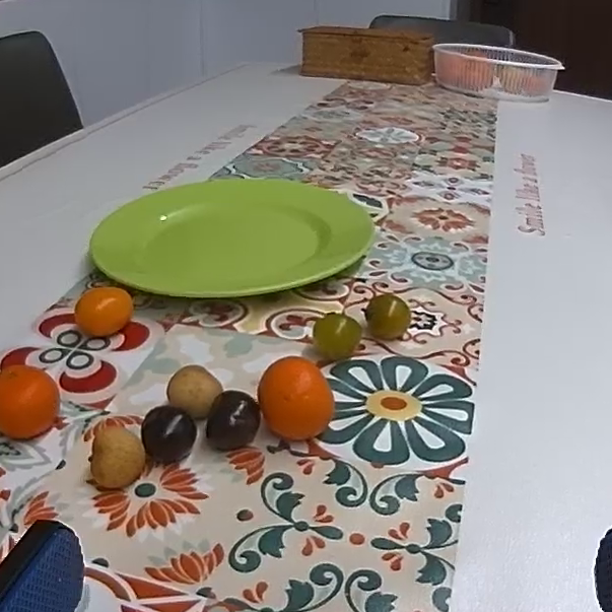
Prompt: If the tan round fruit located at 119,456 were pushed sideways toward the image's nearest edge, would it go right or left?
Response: Left

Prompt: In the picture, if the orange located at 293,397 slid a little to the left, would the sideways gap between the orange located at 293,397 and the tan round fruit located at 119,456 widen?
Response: No

